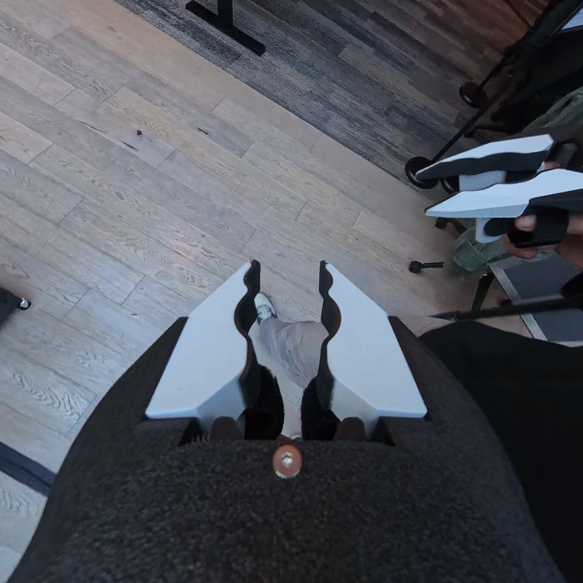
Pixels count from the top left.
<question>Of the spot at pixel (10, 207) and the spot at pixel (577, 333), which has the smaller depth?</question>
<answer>That's the spot at pixel (577, 333).</answer>
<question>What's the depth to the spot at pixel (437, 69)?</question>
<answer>Depth: 6.6 ft.</answer>
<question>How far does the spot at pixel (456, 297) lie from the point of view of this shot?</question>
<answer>Depth: 4.8 ft.</answer>
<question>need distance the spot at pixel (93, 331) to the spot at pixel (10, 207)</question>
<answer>It comes to 2.3 ft.</answer>
